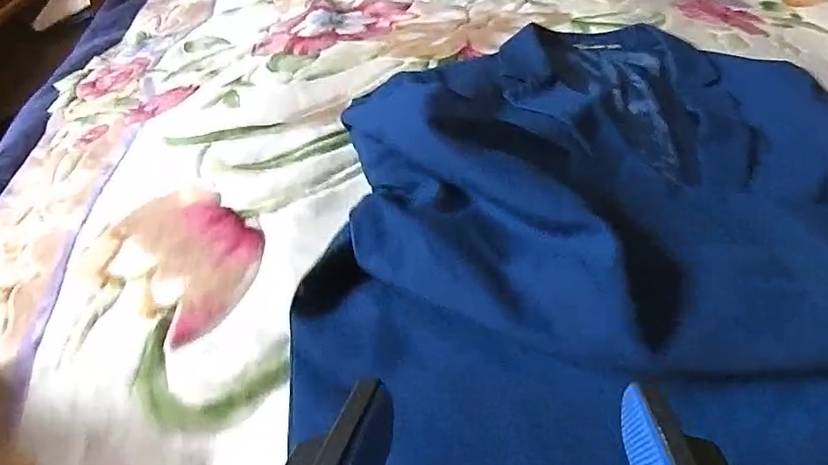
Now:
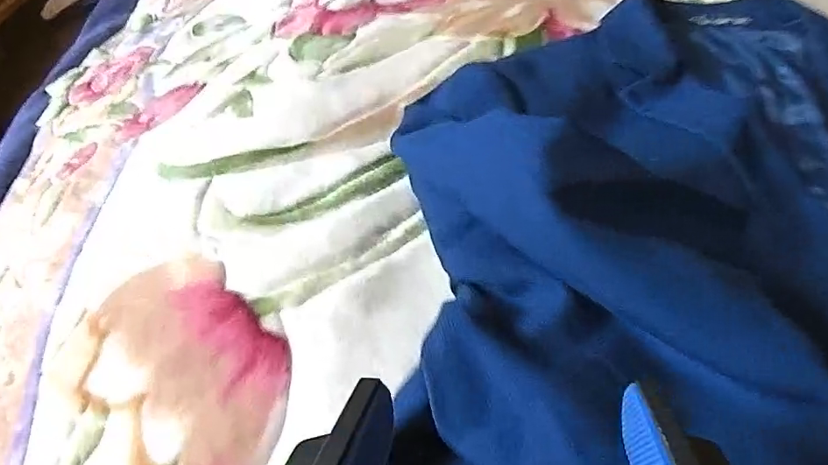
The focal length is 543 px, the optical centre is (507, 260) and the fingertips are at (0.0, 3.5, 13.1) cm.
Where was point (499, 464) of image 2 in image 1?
[392, 276]
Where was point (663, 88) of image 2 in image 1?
[538, 90]
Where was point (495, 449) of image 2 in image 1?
[390, 263]
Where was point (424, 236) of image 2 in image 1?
[359, 176]
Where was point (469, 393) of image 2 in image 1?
[375, 235]
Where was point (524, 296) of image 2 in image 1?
[416, 190]
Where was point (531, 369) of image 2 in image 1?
[415, 221]
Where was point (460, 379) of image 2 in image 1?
[370, 227]
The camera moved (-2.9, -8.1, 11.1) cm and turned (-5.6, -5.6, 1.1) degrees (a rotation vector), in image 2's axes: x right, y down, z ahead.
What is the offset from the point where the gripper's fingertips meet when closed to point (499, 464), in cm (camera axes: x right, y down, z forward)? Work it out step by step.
Match in image 1: (392, 276)
Lens distortion: small
With the camera's turn undone = (392, 276) rotated by (5.6, 5.6, -1.1) degrees = (446, 225)
Disparity in y = 225 - 464 = -239 px
Pixels from centre = 225 - 260 = -35 px
Depth = (focal length * move down - pixels from centre * move ahead) / disparity = (543 * (-8.1) - (-35) * 11.1) / (-239) = (-4398.3 - (-388.5)) / (-239) = -4009.8 / (-239) = 16.8 cm
Right of the camera ≈ -0.2 cm
Down from the camera ≈ 6.6 cm
From the fingertips = (right, down, depth) - fingertips = (-0.2, 6.6, 16.8) - (0.0, 3.5, 13.1) = (-0.2, 3.1, 3.7) cm
Between the fingers? no
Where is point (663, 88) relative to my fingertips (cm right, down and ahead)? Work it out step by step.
Match in image 1: (538, 90)
Lens distortion: too large to triangulate
Depth ≈ 30.0 cm
Right of the camera ≈ 9.2 cm
Down from the camera ≈ -10.2 cm
From the fingertips = (right, down, depth) - fingertips = (9.2, -10.2, 30.0) - (0.0, 3.5, 13.1) = (9.2, -13.7, 16.9) cm
Between the fingers? no
